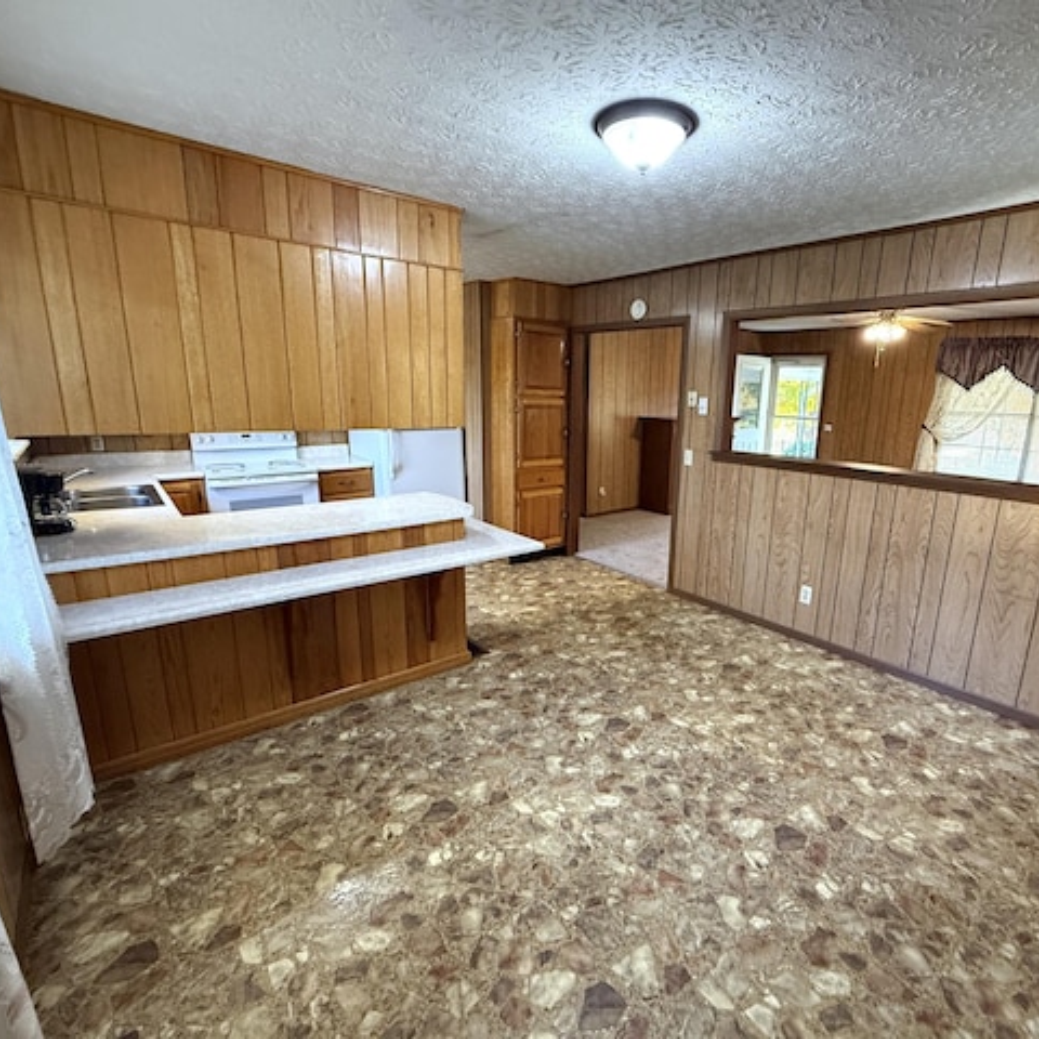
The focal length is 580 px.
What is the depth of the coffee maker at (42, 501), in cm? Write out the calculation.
Edge pixels: (40, 467), (54, 535)
Real size ≈ 26.4 cm
Size in pixels = sqrt((54 - 40)^2 + (535 - 467)^2) = 69 px
Depth = focal length * real size / size in pixels = 580 * 26.4 / 69 = 221.9 cm
